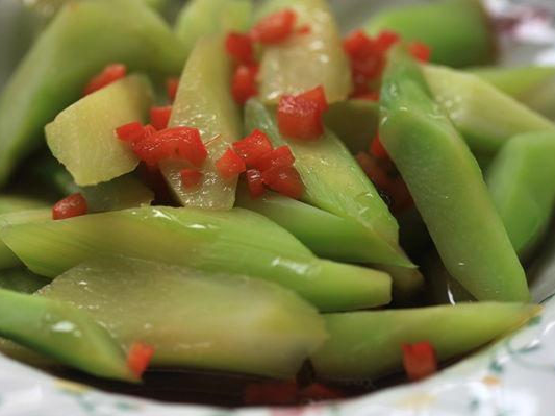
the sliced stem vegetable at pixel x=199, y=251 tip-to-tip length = 6.9 centimeters
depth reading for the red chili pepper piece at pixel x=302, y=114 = 26.2 centimeters
